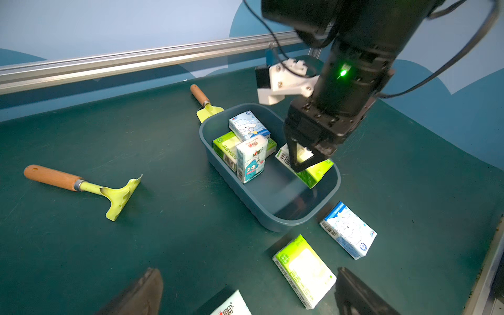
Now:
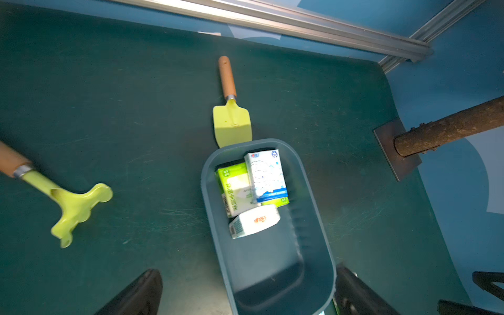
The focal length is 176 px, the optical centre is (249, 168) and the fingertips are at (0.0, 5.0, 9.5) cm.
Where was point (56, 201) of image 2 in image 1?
[104, 196]
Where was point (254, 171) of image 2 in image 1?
[238, 126]
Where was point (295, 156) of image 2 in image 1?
[262, 107]
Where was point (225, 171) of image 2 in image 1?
[218, 139]
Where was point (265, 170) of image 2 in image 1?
[245, 123]
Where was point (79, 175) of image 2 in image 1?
[116, 180]
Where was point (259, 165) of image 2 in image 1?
[240, 122]
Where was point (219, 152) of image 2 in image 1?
[205, 123]
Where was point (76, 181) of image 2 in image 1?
[115, 184]
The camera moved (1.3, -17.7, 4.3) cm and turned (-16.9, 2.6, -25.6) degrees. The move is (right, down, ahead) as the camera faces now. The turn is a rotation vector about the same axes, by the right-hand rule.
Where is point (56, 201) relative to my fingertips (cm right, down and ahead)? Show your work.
Same point in image 1: (104, 196)
Lens distortion: small
Corrected for the turn = (104, 196) rotated by (16.9, -2.6, 25.6) degrees = (96, 72)
Parallax in y = 72 − 201 = -129 px
Pixels from centre = 72 − 168 = -96 px
Depth = (focal length × move down − pixels from centre × move ahead) / parallax = (176 × (-17.7) − (-96) × 4.3) / (-129) = (-3115.2 − (-412.8)) / (-129) = -2702.4 / (-129) = 20.9 cm
Right of the camera ≈ -22.9 cm
Down from the camera ≈ 3.6 cm
From the fingertips = (right, down, depth) − fingertips = (-22.9, 3.6, 20.9) − (0.0, 5.0, 9.5) = (-22.9, -1.4, 11.4) cm
Between the fingers? no
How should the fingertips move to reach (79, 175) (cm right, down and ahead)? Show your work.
Same point in image 1: (116, 180)
Lens distortion: small
Corrected for the turn = (116, 180) rotated by (16.9, -2.6, 25.6) degrees = (113, 60)
Parallax in y = 60 − 175 = -115 px
Pixels from centre = 60 − 168 = -108 px
Depth = (focal length × move down − pixels from centre × move ahead) / parallax = (176 × (-17.7) − (-108) × 4.3) / (-115) = (-3115.2 − (-464.4)) / (-115) = -2650.8 / (-115) = 23.1 cm
Right of the camera ≈ -22.2 cm
Down from the camera ≈ 0.8 cm
From the fingertips = (right, down, depth) − fingertips = (-22.2, 0.8, 23.1) − (0.0, 5.0, 9.5) = (-22.2, -4.2, 13.6) cm
Between the fingers? no
